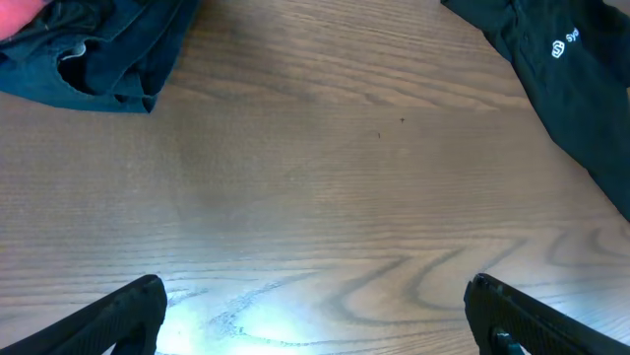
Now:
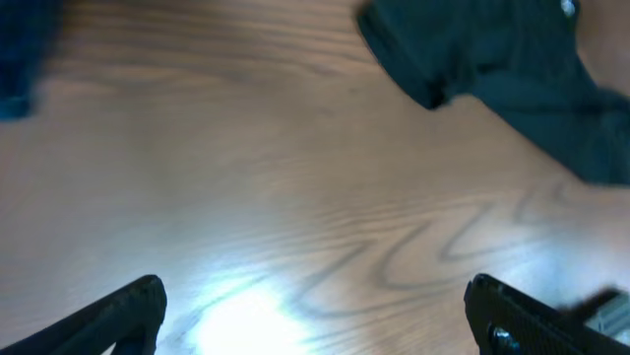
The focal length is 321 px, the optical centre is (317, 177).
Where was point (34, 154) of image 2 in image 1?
[146, 142]
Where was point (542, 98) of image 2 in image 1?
[580, 145]
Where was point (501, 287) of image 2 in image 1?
on the gripper
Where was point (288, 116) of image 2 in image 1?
[346, 136]
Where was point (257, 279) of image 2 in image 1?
[303, 275]
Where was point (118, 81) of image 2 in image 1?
[215, 92]
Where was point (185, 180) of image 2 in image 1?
[255, 179]
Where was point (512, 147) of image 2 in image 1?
[547, 188]
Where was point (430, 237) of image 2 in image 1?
[463, 262]
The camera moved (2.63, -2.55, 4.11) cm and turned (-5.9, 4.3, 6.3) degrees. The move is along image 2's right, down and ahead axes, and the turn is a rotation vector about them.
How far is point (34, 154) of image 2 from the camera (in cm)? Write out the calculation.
In image 1: (146, 142)
Lens distortion: small
With the camera's turn undone = (146, 142) rotated by (5.9, -4.3, -6.3) degrees = (106, 127)
Parallax in x = 106 - 34 = 72 px
Pixels from centre = 106 - 317 = -211 px
Depth = (focal length × move right - pixels from centre × move ahead) / parallax = (321 × 2.63 - (-211) × 4.11) / 72 = (844.23 - (-867.21)) / 72 = 1711.44 / 72 = 23.8 cm
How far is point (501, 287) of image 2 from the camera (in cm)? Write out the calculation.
In image 1: it moves with the camera, so can't triangulate
Depth ≈ 8.1 cm
